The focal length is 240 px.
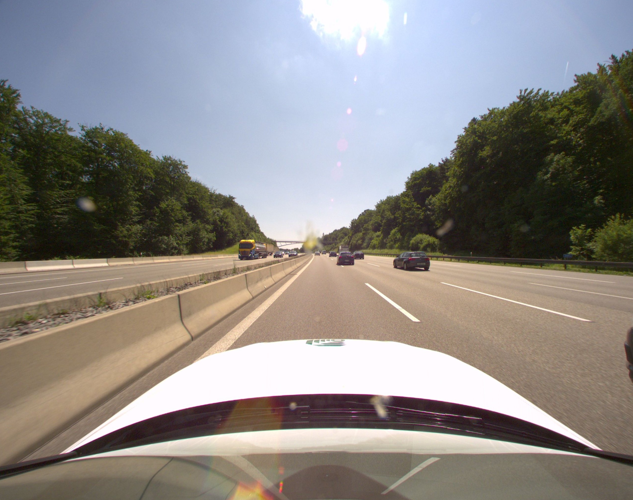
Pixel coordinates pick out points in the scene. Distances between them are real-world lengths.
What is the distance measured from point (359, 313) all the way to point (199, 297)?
3554 mm

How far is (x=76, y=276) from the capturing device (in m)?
6.57

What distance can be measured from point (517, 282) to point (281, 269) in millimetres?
11698

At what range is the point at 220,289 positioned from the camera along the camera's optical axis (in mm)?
5724

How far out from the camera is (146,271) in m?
19.3

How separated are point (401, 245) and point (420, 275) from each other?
190 ft

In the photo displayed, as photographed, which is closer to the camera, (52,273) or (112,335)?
(112,335)

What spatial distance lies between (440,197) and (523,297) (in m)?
55.1

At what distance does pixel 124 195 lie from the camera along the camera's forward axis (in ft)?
174

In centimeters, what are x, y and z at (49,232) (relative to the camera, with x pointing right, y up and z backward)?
(-650, 41, -601)

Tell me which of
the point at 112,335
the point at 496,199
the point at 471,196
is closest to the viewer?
the point at 112,335

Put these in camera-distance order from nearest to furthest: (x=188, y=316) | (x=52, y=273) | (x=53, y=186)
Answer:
(x=188, y=316) < (x=52, y=273) < (x=53, y=186)

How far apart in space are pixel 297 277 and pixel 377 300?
24.0ft

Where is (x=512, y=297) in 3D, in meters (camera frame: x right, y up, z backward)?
(6.10, -1.46, -7.29)

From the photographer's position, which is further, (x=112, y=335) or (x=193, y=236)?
(x=193, y=236)

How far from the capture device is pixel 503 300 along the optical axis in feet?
22.6

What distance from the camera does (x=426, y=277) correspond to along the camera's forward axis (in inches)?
505

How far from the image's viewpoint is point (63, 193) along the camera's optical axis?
55.7 m

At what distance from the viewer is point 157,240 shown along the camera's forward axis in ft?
179

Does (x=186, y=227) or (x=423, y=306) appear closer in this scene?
(x=423, y=306)

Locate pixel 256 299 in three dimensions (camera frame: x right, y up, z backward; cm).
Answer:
(-191, -155, -773)

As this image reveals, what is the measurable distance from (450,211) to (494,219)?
1416 cm

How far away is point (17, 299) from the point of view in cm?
530
